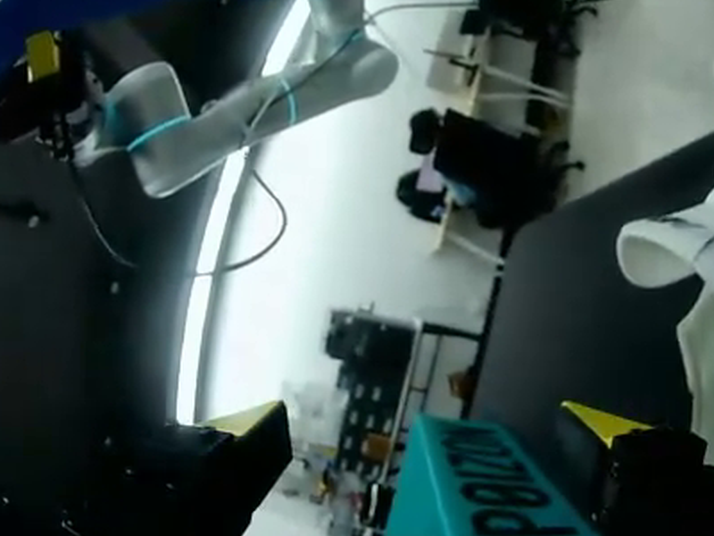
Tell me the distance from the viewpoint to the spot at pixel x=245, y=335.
I'd say 3.253 metres.
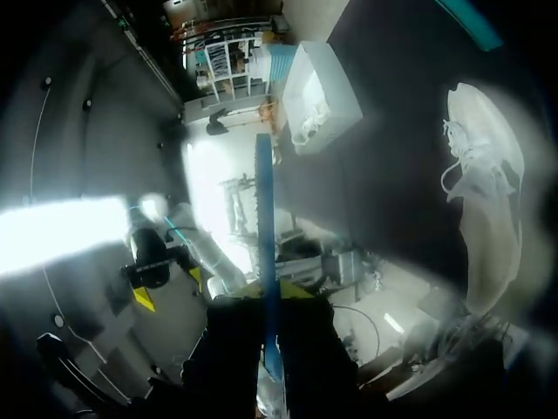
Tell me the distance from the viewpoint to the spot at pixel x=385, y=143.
I'd say 0.347 metres.
